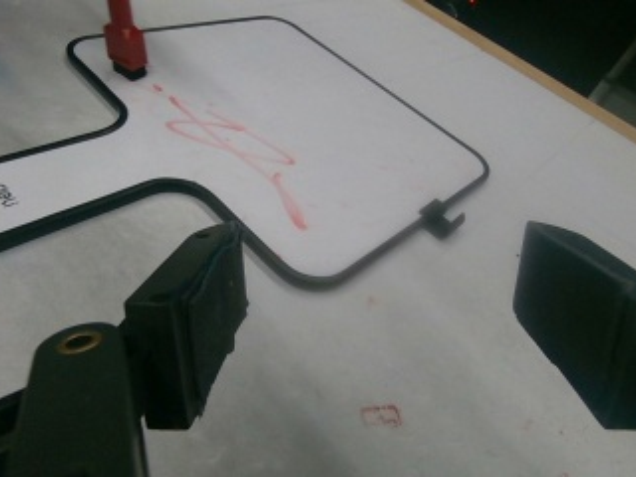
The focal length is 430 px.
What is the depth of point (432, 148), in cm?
25.8
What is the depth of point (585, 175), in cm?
29.7
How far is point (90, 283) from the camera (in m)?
0.147
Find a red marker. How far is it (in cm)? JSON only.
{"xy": [124, 34], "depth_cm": 20.7}
